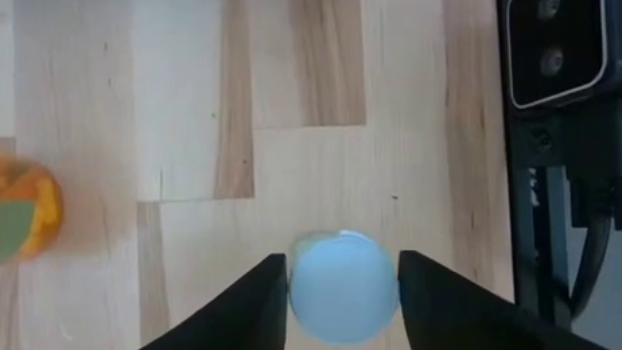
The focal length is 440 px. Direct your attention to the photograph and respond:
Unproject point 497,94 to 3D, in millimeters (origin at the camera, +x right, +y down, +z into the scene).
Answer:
(73, -31, 175)

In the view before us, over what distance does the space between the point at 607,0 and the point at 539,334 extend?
0.102m

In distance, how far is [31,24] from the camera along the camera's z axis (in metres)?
0.164

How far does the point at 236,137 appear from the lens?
0.545 feet

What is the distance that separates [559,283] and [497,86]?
8.0 cm

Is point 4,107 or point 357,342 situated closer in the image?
point 357,342

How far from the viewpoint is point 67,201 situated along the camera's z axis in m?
0.159

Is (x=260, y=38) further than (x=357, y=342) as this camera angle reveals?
Yes

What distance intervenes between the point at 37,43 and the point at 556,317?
0.224 metres

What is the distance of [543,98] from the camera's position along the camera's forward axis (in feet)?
0.471

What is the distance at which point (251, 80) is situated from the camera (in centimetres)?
16.8

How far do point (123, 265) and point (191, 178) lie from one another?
0.041 meters

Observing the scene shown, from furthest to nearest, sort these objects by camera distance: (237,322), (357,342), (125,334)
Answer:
1. (125,334)
2. (357,342)
3. (237,322)

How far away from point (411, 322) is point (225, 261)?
0.286ft

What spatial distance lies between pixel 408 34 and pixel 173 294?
0.135 m

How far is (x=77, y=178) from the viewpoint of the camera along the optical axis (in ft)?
0.526

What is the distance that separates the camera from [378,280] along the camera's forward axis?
10.1 cm

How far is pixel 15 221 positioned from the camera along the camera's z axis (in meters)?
0.128

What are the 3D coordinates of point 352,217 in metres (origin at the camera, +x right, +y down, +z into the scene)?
(0.016, 0.016, 0.167)

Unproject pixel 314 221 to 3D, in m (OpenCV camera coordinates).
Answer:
(0.001, 0.018, 0.165)

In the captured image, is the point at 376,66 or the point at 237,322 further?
the point at 376,66

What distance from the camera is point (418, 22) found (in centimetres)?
17.5

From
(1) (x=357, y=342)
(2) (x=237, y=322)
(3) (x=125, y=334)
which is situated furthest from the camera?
(3) (x=125, y=334)
